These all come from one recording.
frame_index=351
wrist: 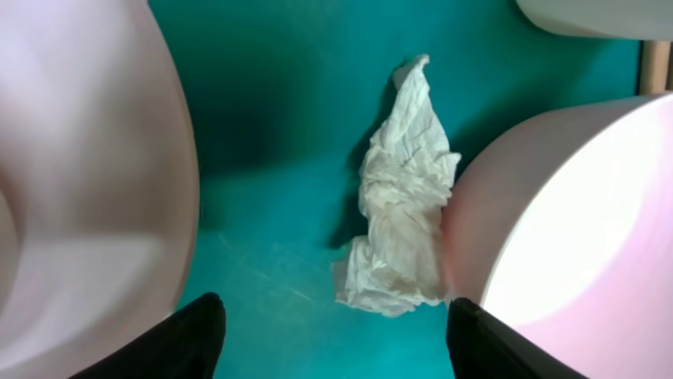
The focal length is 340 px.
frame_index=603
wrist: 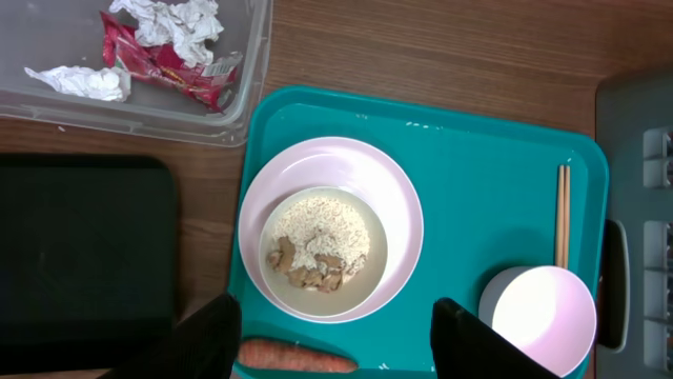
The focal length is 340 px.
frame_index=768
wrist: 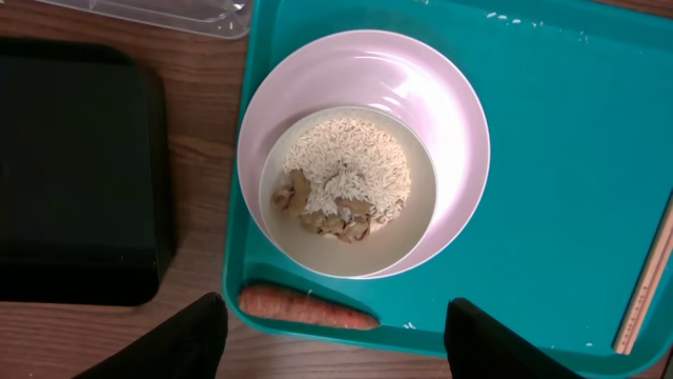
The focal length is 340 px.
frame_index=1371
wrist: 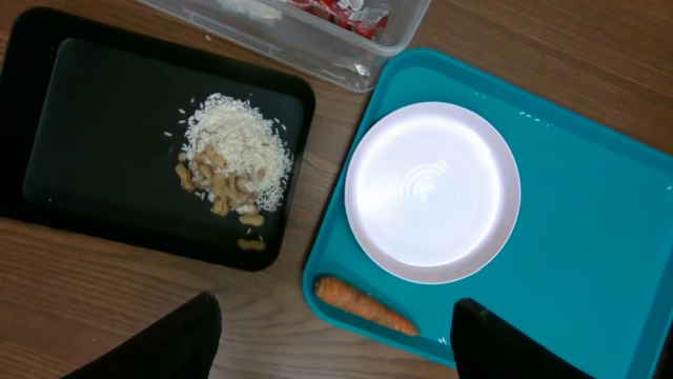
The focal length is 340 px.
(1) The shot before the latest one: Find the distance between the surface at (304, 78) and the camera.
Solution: 24.4 cm
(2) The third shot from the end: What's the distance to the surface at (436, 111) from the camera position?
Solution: 36.7 cm
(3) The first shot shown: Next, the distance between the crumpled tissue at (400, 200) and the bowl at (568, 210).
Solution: 8.2 cm
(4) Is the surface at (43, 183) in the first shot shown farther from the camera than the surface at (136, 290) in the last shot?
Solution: No
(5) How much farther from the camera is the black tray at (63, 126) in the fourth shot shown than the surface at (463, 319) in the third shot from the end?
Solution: 25.8 cm
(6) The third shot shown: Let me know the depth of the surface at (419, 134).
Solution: 26.4 cm
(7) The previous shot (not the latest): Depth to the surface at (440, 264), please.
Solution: 30.2 cm
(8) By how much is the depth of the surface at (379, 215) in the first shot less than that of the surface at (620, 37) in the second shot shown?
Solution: 31.1 cm
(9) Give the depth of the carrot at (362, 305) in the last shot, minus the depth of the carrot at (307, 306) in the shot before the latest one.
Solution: 5.5 cm
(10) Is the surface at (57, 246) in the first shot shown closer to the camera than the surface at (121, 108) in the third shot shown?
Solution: Yes
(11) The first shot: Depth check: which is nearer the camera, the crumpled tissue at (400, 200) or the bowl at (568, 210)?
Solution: The crumpled tissue
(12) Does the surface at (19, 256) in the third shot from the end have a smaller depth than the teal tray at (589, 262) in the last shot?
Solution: Yes
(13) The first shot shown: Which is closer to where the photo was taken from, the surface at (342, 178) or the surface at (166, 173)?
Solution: The surface at (166, 173)
